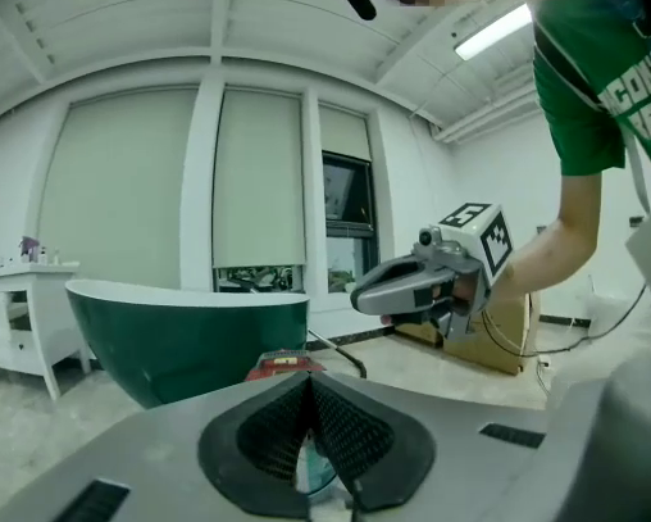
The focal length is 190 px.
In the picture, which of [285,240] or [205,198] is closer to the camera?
[205,198]

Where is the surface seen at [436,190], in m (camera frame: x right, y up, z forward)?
(1.448, 0.928, 2.332)

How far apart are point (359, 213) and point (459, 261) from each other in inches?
80.14

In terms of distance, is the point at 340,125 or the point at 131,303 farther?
the point at 340,125

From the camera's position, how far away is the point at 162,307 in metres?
0.527

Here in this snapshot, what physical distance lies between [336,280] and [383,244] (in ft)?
2.105

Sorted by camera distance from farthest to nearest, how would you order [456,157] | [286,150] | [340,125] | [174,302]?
1. [456,157]
2. [340,125]
3. [286,150]
4. [174,302]

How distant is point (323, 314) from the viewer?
1.578 m

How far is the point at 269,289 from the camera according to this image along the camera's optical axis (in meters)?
1.632

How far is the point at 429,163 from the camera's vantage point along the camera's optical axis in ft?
7.671

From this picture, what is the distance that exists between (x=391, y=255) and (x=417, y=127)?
1913 millimetres

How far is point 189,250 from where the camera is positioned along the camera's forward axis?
116.6 centimetres

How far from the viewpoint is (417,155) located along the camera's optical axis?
2231 mm

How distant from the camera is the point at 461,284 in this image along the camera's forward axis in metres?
0.184

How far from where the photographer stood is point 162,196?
1213mm

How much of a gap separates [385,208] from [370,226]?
0.252m

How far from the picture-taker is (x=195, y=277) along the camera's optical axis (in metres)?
1.176

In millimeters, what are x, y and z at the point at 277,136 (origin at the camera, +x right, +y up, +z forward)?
(-438, 1214, 1680)

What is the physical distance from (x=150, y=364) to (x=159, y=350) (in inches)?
3.02

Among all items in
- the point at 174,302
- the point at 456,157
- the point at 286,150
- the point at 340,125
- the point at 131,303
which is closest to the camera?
the point at 131,303

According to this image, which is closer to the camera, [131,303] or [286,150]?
[131,303]

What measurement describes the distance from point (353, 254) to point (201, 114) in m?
1.982

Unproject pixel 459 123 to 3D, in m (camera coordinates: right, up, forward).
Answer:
(1.794, 1.825, 2.052)
